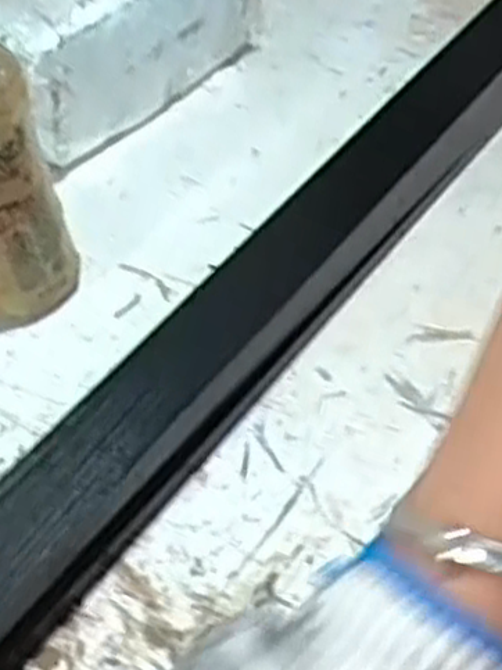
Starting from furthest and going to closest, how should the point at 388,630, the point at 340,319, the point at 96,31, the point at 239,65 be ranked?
the point at 239,65 > the point at 96,31 > the point at 340,319 > the point at 388,630

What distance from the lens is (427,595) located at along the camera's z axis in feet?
0.845

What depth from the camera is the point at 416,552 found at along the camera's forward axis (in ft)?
0.875

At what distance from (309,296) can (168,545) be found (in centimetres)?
20.4

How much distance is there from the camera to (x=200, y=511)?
52.2cm

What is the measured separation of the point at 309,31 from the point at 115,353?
17.98 inches

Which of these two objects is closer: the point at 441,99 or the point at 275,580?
the point at 275,580

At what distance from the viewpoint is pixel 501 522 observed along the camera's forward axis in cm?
26.4

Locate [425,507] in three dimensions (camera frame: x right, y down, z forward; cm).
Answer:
(4.8, 4.7, 27.4)

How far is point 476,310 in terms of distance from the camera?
0.622m

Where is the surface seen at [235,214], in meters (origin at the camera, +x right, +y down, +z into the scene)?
(-0.011, -0.085, 0.723)

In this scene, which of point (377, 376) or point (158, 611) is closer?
point (158, 611)

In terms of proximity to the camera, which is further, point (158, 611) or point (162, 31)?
point (162, 31)

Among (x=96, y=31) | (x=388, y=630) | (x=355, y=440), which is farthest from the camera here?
(x=96, y=31)

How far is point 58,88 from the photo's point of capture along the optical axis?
73.9 cm

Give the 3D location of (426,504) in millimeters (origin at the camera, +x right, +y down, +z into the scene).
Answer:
(48, 46, 274)

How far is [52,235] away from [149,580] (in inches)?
9.41

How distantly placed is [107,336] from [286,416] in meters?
0.136

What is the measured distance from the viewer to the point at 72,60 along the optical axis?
2.430 ft

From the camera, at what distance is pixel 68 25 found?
737 millimetres

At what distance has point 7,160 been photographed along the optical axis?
1.910ft

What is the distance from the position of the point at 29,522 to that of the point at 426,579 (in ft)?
0.894

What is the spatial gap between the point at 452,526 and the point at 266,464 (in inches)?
11.14
